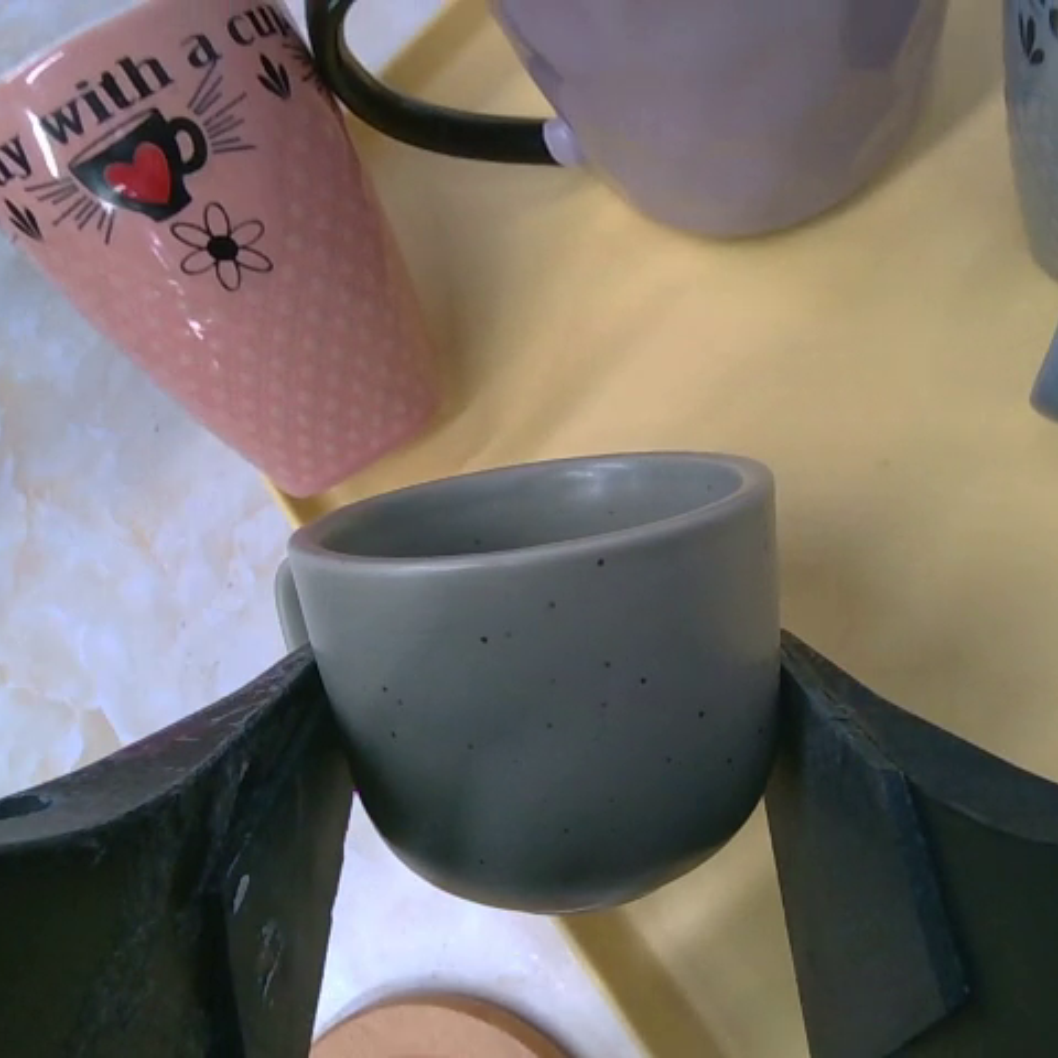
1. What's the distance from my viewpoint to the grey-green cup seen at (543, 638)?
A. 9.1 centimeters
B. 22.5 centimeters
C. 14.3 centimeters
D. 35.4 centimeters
A. 9.1 centimeters
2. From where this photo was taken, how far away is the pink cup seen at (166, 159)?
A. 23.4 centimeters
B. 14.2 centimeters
B. 14.2 centimeters
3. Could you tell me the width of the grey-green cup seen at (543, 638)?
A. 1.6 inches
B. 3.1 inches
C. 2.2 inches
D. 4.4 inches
C. 2.2 inches
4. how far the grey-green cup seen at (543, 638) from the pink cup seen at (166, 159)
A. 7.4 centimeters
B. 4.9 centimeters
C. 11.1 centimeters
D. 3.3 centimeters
C. 11.1 centimeters
